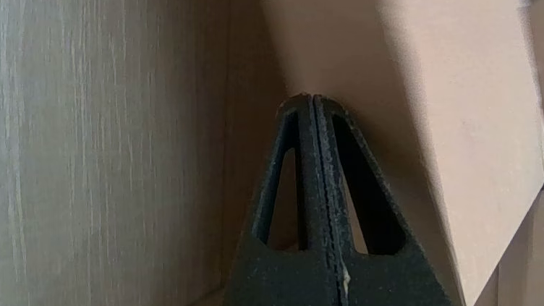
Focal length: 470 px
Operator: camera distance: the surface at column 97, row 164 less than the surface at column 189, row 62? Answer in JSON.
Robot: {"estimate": true}
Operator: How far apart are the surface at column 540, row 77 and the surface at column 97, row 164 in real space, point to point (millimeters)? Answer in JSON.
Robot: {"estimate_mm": 324}
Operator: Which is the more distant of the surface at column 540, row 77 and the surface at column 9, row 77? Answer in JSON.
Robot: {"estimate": "surface at column 540, row 77"}
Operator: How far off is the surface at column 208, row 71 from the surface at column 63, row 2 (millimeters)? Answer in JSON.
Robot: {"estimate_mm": 84}
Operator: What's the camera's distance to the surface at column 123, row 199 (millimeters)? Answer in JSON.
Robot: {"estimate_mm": 212}
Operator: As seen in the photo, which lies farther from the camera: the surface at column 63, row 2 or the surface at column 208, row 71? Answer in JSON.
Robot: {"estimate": "surface at column 208, row 71"}
